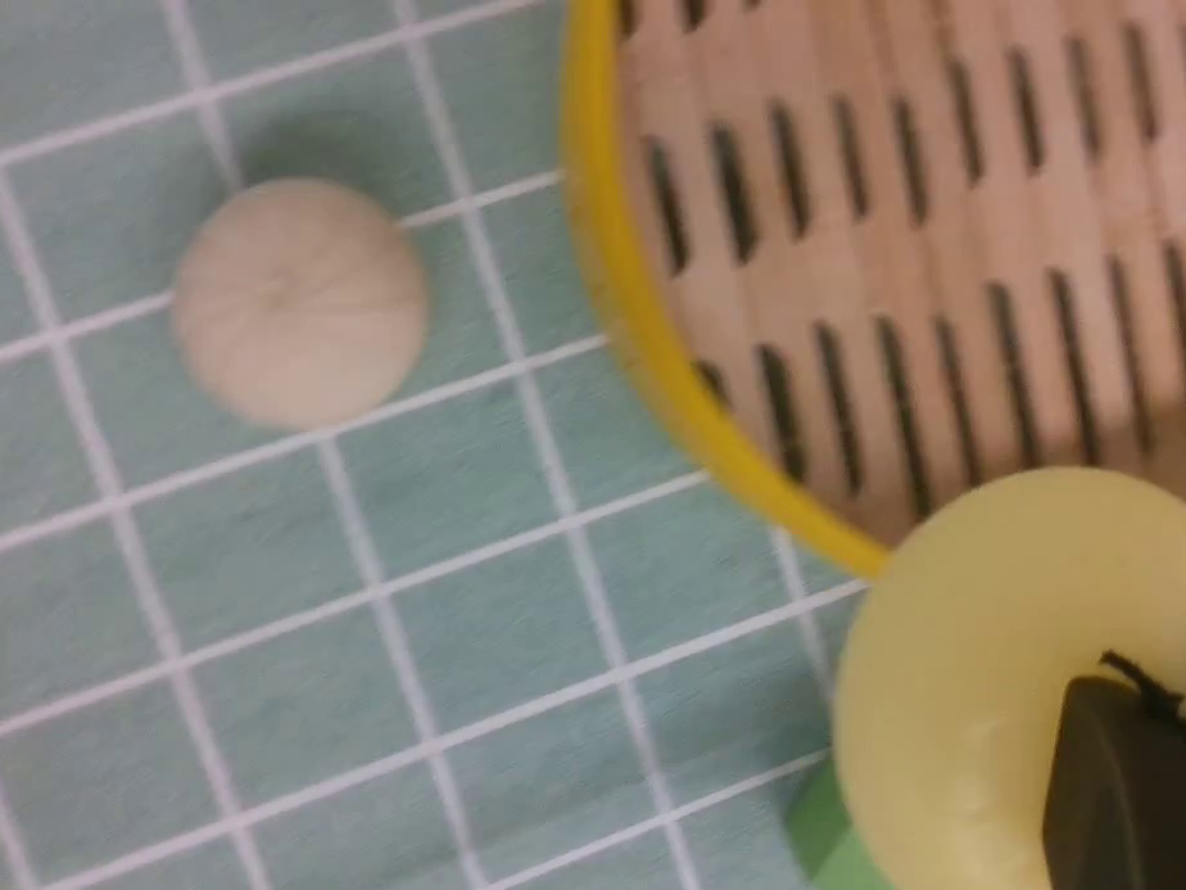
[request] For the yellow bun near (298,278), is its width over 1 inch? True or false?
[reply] true
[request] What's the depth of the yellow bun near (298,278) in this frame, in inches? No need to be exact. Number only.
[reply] 9
